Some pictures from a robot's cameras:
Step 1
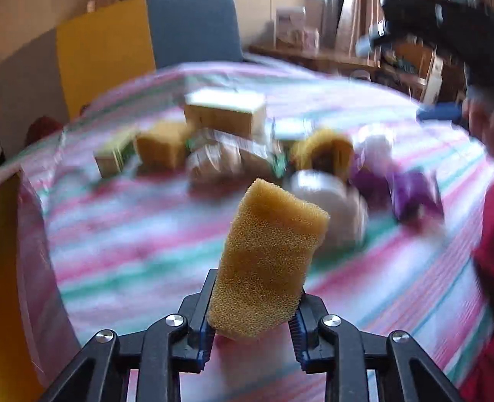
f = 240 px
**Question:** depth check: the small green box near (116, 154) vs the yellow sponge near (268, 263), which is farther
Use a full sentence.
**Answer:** As for the small green box near (116, 154) and the yellow sponge near (268, 263), the farther away is the small green box.

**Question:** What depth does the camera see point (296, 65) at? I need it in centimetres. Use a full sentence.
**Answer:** Relative to the camera, point (296, 65) sits at a depth of 89.8 centimeters.

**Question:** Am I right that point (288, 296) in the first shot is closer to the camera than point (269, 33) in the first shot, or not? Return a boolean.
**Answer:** true

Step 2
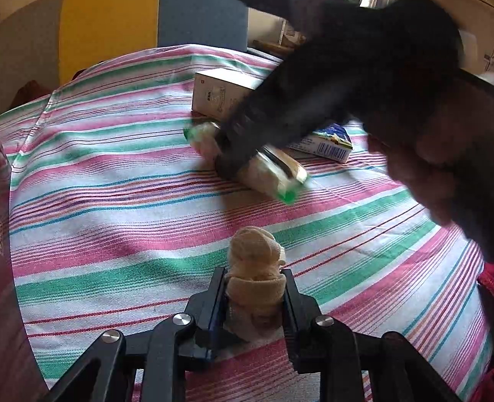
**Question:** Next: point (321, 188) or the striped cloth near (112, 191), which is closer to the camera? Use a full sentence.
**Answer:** In this photo, of point (321, 188) and the striped cloth near (112, 191), the one closer to the camera is the striped cloth near (112, 191).

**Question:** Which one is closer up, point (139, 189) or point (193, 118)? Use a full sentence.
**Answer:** Measured from the camera, the closer of point (139, 189) and point (193, 118) is point (139, 189).

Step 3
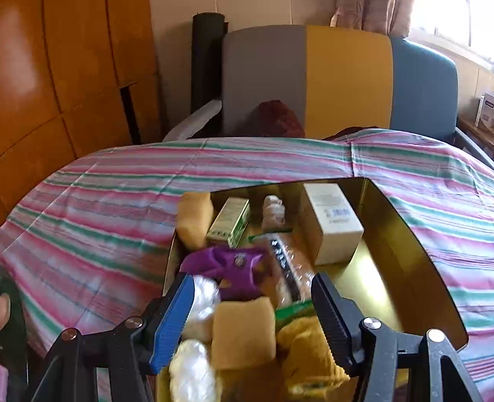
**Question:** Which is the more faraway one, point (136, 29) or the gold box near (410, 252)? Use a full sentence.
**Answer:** Of point (136, 29) and the gold box near (410, 252), the one sitting further away is point (136, 29).

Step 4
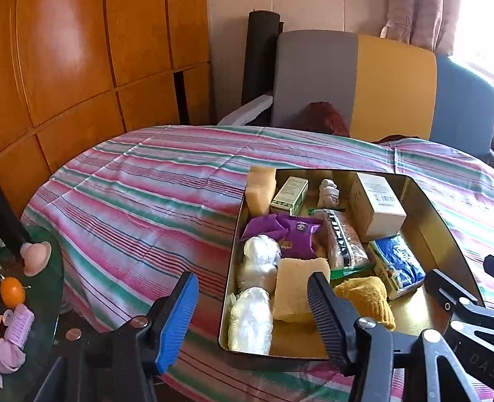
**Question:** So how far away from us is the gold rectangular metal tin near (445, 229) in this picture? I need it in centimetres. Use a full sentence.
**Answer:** From the viewpoint of this photo, the gold rectangular metal tin near (445, 229) is 23.0 centimeters away.

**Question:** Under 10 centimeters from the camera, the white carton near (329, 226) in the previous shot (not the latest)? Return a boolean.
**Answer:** false

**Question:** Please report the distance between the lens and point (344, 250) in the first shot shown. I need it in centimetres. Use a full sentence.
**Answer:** In camera coordinates, point (344, 250) in the first shot shown has a depth of 16.9 centimeters.

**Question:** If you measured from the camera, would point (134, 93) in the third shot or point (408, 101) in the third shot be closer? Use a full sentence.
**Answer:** Of point (134, 93) in the third shot and point (408, 101) in the third shot, the one in front from the camera's view is point (408, 101) in the third shot.

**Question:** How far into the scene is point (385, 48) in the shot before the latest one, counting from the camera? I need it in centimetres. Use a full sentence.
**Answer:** Point (385, 48) in the shot before the latest one has a depth from the camera of 72.4 centimeters.

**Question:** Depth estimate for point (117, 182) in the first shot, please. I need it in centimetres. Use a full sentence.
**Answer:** From where the picture was taken, point (117, 182) in the first shot is about 23.5 centimeters away.

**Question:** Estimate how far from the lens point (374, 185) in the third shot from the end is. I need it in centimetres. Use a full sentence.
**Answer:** Relative to the camera, point (374, 185) in the third shot from the end sits at a depth of 22.4 centimeters.

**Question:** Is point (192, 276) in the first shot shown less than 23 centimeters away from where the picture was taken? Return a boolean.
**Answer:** true

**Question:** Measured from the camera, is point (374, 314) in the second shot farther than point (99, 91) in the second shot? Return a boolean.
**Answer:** false

